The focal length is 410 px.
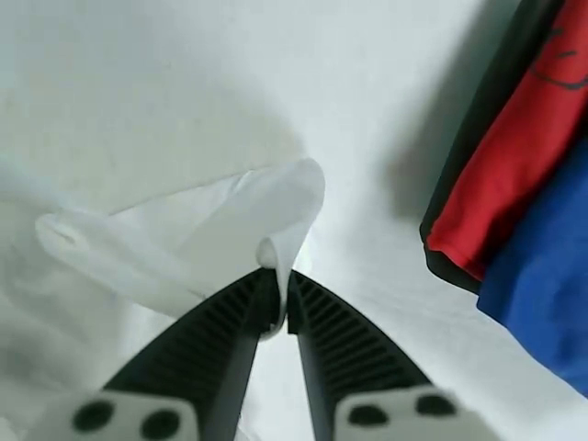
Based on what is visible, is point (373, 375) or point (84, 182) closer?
point (373, 375)

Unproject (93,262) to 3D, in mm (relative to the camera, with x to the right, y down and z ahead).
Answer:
(-110, 22, 219)

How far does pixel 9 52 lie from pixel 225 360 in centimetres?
21.0

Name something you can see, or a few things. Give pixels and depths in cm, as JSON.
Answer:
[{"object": "white shirt", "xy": [230, 229], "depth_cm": 21.8}]

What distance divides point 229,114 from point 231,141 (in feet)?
0.045

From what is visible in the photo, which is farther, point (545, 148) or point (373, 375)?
point (545, 148)

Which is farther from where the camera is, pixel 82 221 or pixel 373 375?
pixel 82 221

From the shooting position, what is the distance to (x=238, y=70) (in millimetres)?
213

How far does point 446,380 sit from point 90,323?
20.9 cm

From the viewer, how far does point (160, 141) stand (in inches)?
8.62

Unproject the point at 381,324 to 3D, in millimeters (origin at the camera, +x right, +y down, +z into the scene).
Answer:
(46, 61, 242)

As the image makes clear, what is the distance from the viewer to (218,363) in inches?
3.62

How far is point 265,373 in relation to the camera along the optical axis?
0.247 m

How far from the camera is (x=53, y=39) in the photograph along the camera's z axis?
8.19 inches

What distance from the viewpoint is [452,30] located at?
0.692 feet

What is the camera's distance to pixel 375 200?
227 millimetres

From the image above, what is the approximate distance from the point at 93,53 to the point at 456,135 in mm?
186

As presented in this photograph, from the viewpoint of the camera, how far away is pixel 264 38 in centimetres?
21.0
